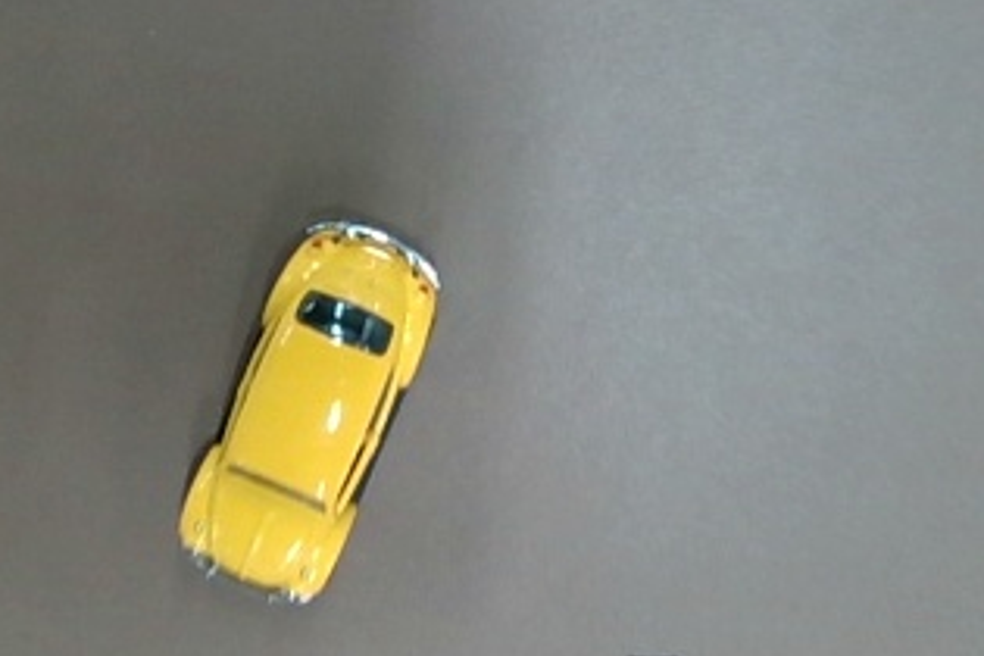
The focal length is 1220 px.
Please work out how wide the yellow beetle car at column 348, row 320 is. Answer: 4.2 cm.
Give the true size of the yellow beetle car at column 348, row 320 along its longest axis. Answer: 10.5 cm.
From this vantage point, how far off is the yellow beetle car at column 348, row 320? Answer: 32.4 cm.
